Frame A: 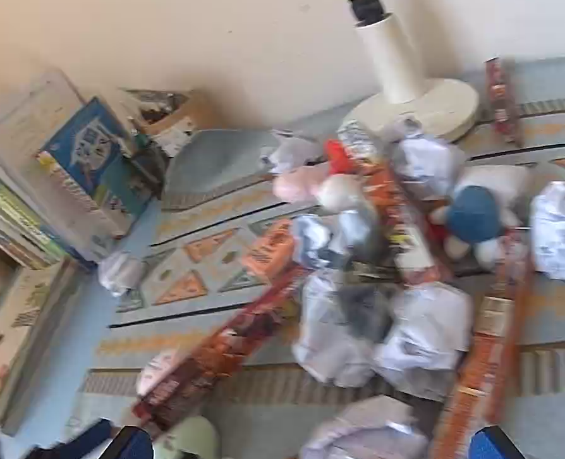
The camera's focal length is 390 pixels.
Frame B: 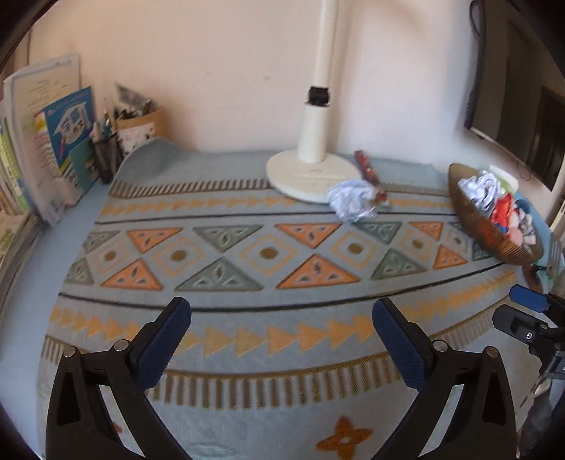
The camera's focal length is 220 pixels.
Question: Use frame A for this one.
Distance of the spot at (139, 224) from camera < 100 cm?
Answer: yes

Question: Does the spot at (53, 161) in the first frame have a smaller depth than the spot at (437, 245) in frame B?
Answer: no

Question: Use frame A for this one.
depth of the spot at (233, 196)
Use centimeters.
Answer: about 48.9 cm

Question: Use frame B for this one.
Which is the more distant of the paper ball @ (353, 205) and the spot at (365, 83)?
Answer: the spot at (365, 83)

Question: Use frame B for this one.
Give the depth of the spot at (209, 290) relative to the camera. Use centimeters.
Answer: about 19.3 cm

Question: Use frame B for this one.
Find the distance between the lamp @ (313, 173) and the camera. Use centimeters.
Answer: about 32.3 cm

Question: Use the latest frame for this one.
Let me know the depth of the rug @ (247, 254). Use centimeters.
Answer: about 22.7 cm

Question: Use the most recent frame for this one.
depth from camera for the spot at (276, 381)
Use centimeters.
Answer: about 14.0 cm

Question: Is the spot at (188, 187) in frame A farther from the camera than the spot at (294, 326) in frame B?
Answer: yes

